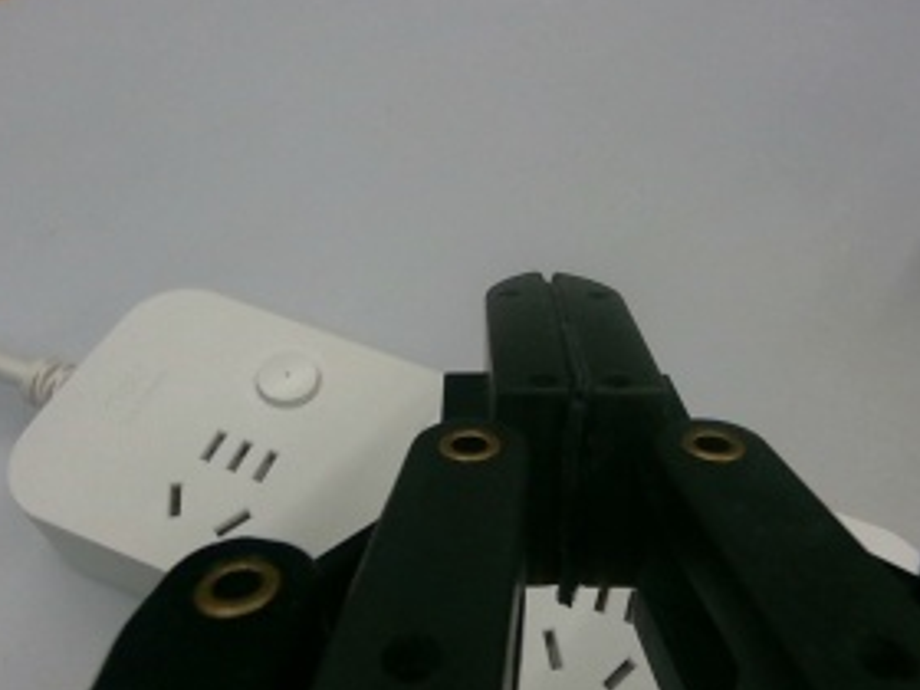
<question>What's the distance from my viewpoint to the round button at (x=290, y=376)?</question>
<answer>17.0 centimetres</answer>
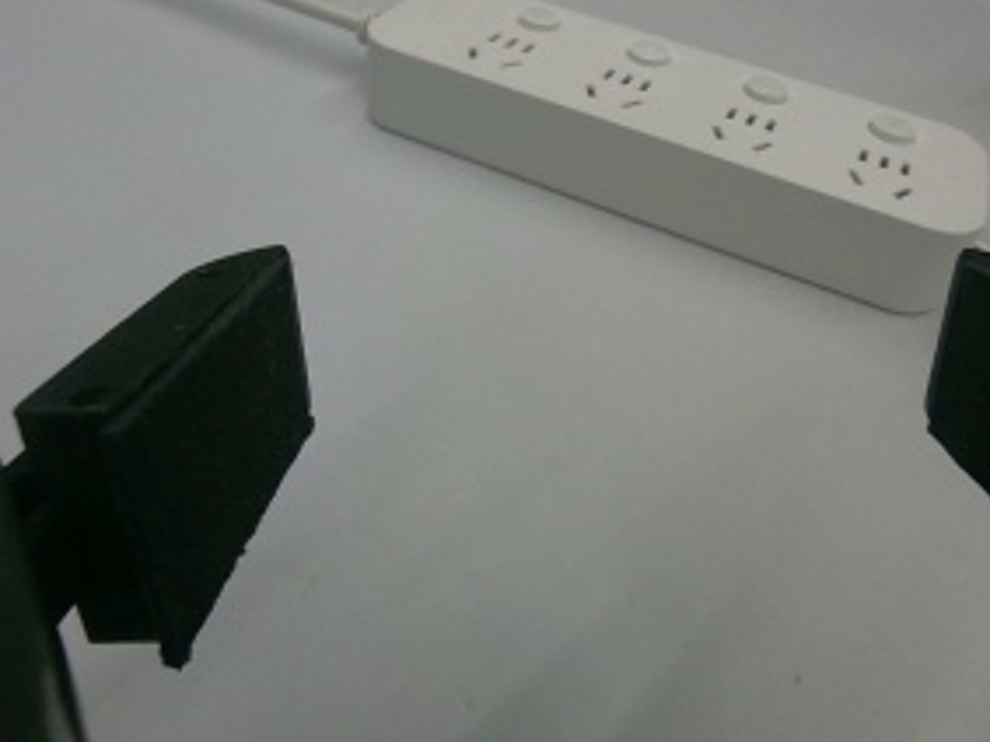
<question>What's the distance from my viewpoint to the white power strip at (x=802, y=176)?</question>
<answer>21.7 centimetres</answer>
